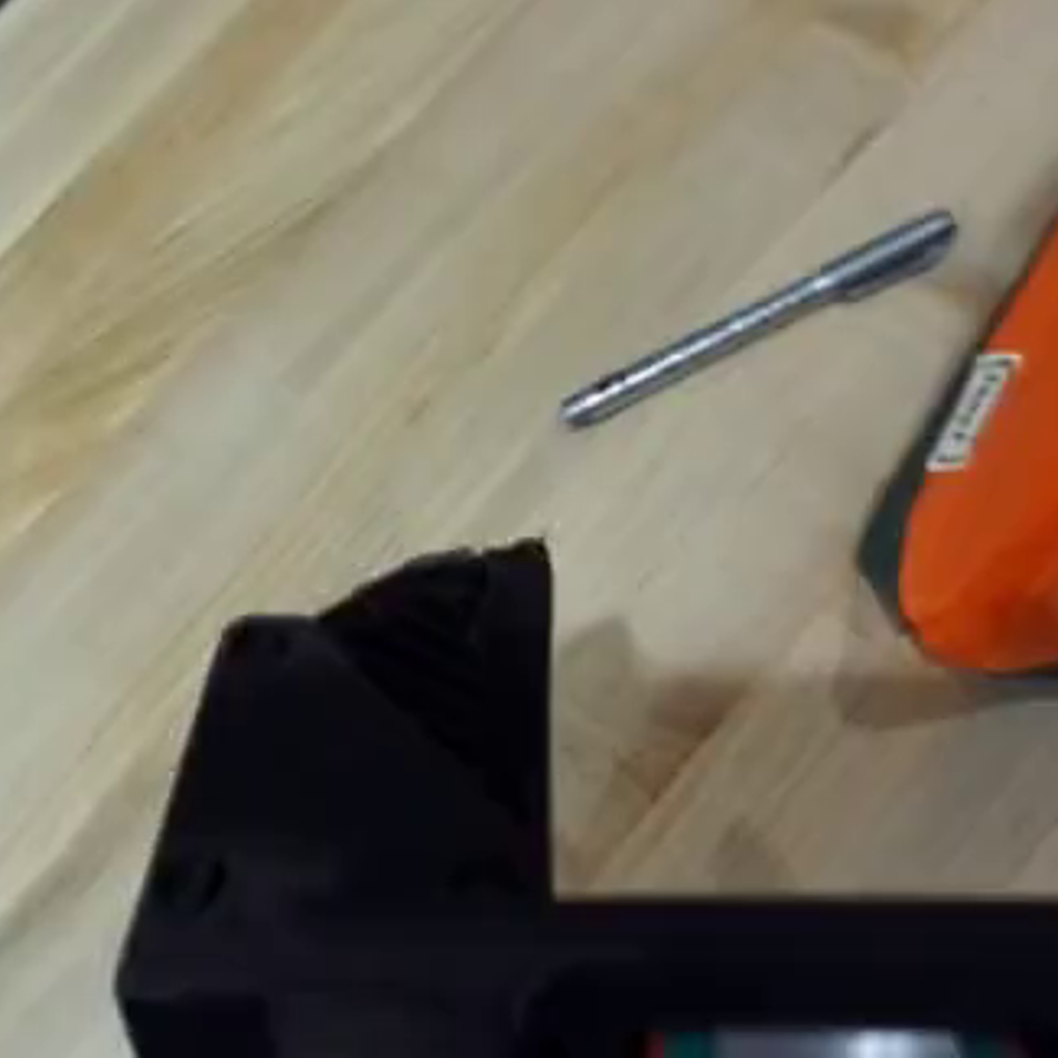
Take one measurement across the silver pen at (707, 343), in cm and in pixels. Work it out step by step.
True size ≈ 14.1 cm
Endpoints: (561, 411), (954, 229)
Apparent size = √((954 - 561)² + (411 - 229)²) = 433 px
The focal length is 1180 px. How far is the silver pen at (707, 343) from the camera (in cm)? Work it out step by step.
Distance from the camera = focal length × true size / apparent size = 1180 × 14.1 / 433 = 38.4 cm
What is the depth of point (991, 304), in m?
0.39
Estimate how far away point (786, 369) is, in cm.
39.3
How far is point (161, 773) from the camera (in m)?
0.39
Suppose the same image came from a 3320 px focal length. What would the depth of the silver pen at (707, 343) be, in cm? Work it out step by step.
Distance from the camera = focal length × true size / apparent size = 3320 × 14.1 / 433 = 108.1 cm
